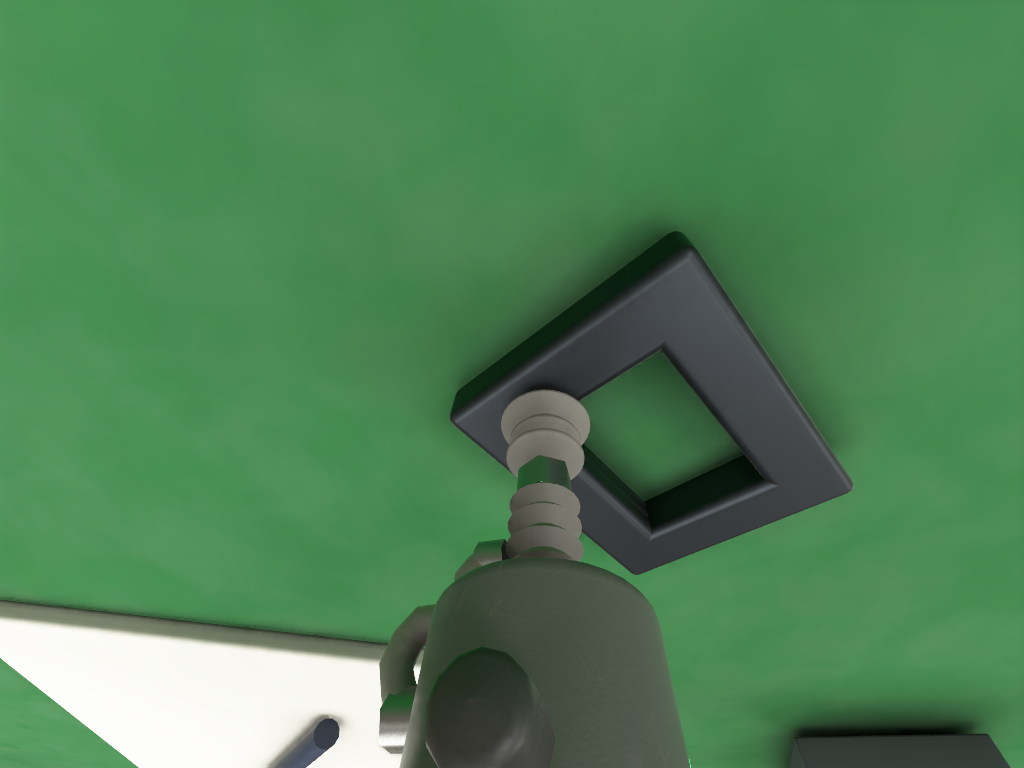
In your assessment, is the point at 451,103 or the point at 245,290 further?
the point at 245,290

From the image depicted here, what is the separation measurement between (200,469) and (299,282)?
10.0 centimetres

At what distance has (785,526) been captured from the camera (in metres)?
0.168

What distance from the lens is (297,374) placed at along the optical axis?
5.61 inches

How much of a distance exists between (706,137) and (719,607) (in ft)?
0.646

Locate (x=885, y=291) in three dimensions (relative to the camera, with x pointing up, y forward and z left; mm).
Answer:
(24, 114, -97)

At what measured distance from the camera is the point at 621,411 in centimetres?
14.2

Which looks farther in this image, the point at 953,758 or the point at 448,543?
the point at 953,758

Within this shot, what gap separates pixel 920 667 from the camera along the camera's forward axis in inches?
8.73

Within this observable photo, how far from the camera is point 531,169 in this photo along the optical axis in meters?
0.103

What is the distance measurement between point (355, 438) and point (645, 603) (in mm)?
118

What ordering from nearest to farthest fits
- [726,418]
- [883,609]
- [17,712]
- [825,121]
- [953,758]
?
[825,121] < [726,418] < [883,609] < [953,758] < [17,712]

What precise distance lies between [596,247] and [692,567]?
146 millimetres

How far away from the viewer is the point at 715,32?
87 mm

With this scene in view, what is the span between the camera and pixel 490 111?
0.319 feet

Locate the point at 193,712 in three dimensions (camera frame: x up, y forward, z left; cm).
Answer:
(-22.1, 29.7, 21.4)

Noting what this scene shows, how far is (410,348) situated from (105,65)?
0.091 metres

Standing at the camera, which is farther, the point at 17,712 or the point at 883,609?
the point at 17,712

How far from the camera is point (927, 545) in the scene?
16.9 centimetres

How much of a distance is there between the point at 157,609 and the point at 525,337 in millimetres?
265

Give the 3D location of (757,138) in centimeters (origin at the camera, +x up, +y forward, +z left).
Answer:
(5.4, 9.7, -5.4)

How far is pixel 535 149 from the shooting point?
0.331 ft

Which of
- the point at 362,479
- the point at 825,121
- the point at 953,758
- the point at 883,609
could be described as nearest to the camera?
the point at 825,121
